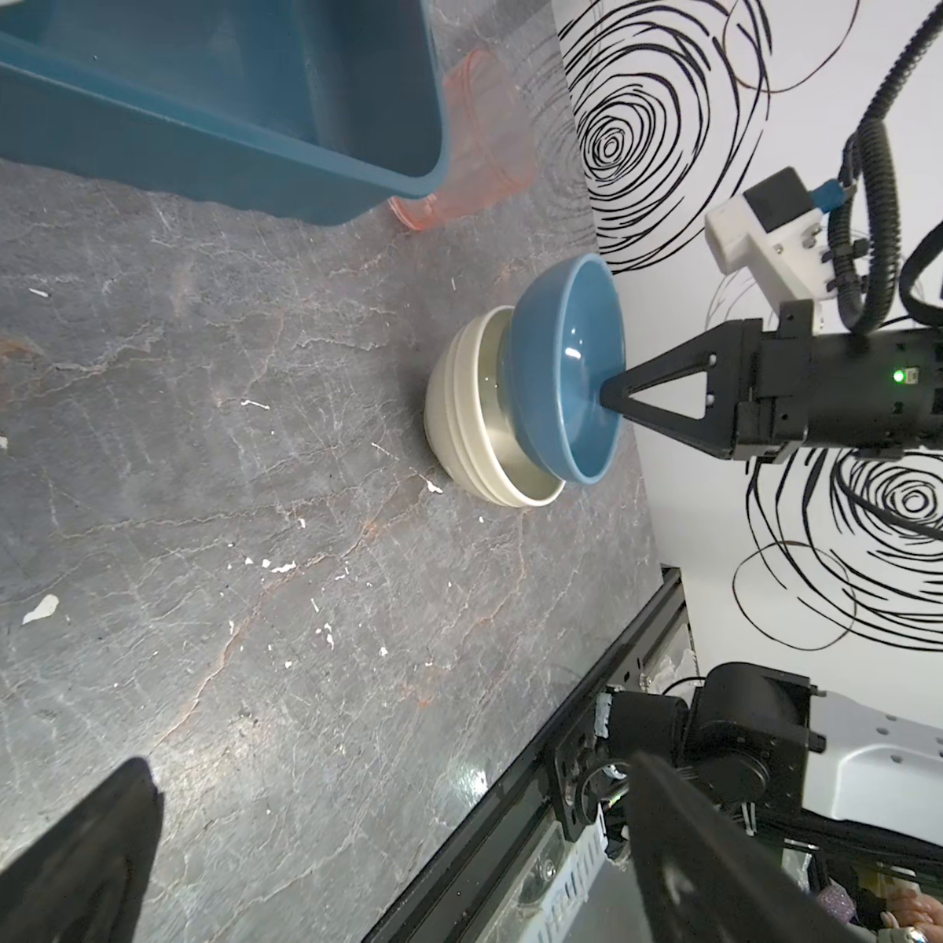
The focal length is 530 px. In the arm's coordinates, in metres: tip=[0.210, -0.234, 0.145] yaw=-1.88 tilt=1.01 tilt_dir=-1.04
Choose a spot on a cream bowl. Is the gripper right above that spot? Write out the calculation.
Cream bowl: pixel (461, 409)
Spot straight below the gripper: (99, 698)
Offset right in the image: about 0.151 m
Offset up in the image: about 0.127 m
Image right, in the arm's axes = (cos(yaw), sin(yaw)) = (cos(-1.88), sin(-1.88)) = (-0.304, -0.953)
Image up, in the arm's axes = (-sin(yaw), cos(yaw)) = (0.953, -0.304)
Move = offset right * image right + offset up * image up = 0.151 * (-0.304, -0.953) + 0.127 * (0.953, -0.304) = (0.075, -0.183) m
Target = tip + move = (0.210, -0.234) + (0.075, -0.183) = (0.285, -0.417) m
Length of the move = sqrt(0.075^2 + (-0.183)^2) = 0.198 m
Lined up (within 0.02 m)? 0.198 >= 0.02, so no
